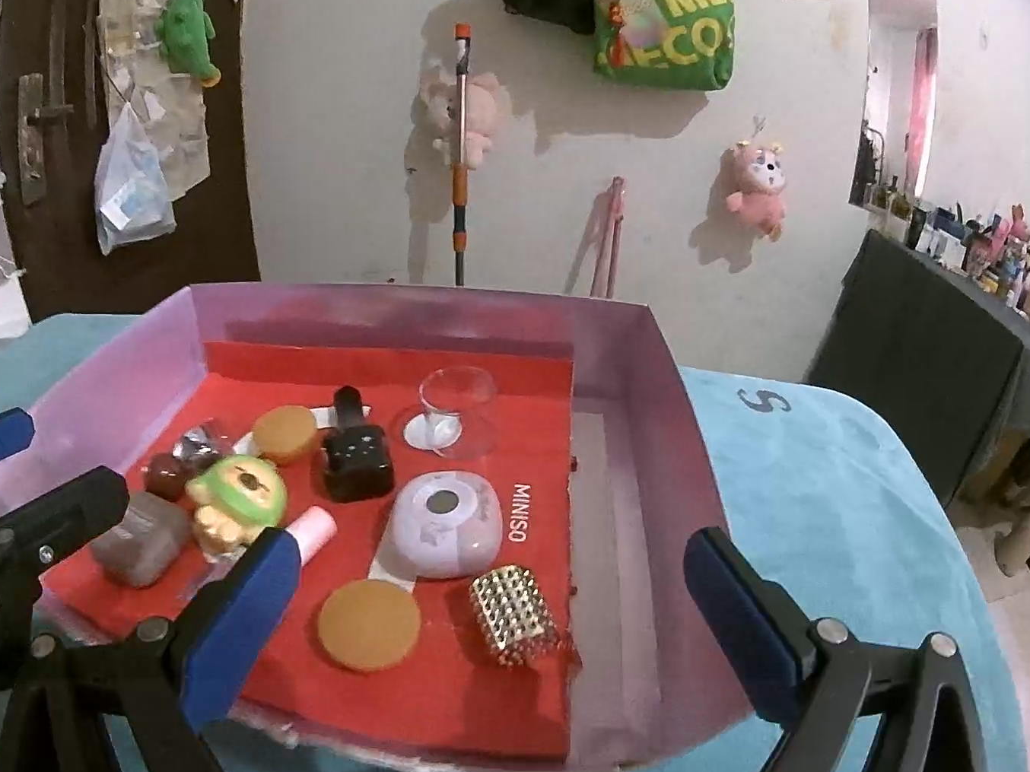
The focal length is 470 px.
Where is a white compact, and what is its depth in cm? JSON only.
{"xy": [444, 523], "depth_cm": 17.6}
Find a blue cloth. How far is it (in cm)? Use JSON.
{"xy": [833, 513], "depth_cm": 20.9}
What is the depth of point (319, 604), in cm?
16.9
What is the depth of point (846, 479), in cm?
23.0
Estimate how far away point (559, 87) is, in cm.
93.8
